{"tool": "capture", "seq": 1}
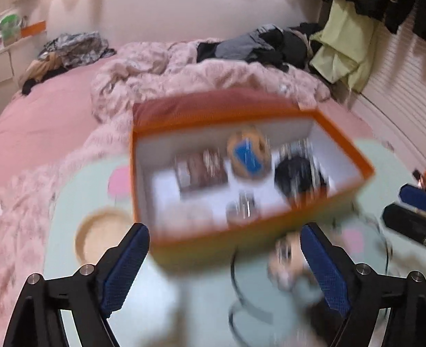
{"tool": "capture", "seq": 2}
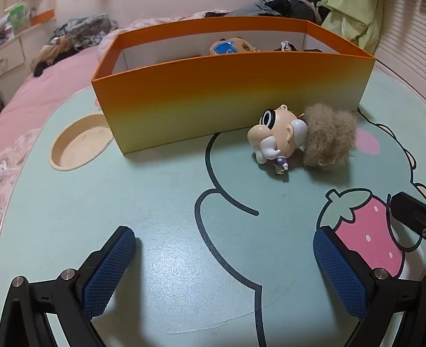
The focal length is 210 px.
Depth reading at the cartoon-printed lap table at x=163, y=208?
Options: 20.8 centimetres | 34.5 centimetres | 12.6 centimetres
12.6 centimetres

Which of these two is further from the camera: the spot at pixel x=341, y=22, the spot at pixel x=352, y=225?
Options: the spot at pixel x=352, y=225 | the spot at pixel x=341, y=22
the spot at pixel x=341, y=22

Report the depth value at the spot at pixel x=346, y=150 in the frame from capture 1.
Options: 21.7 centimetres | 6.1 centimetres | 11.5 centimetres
21.7 centimetres

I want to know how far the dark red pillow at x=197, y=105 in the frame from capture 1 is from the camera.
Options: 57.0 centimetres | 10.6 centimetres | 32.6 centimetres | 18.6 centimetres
32.6 centimetres

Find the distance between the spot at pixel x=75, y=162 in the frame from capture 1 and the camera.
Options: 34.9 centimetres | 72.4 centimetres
34.9 centimetres

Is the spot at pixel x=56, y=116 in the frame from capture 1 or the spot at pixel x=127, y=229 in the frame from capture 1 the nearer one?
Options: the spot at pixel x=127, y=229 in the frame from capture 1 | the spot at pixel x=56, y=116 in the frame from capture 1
the spot at pixel x=127, y=229 in the frame from capture 1

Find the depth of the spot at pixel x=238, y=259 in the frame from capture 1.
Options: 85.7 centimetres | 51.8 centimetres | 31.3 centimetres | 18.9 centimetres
18.9 centimetres

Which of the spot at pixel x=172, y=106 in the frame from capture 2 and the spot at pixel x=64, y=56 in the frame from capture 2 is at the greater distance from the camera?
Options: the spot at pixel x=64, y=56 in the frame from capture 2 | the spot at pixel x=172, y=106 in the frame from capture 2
the spot at pixel x=64, y=56 in the frame from capture 2

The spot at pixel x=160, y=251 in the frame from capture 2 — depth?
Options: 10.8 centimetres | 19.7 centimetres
10.8 centimetres

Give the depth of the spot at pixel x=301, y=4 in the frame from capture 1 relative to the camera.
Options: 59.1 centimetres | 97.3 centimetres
97.3 centimetres

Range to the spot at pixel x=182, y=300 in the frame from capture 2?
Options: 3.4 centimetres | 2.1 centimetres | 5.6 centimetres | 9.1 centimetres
9.1 centimetres

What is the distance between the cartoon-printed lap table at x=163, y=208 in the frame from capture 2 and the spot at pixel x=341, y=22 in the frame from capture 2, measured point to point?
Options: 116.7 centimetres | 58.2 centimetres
116.7 centimetres

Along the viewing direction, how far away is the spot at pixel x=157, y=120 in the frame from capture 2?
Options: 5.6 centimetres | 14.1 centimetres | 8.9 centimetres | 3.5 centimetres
14.1 centimetres

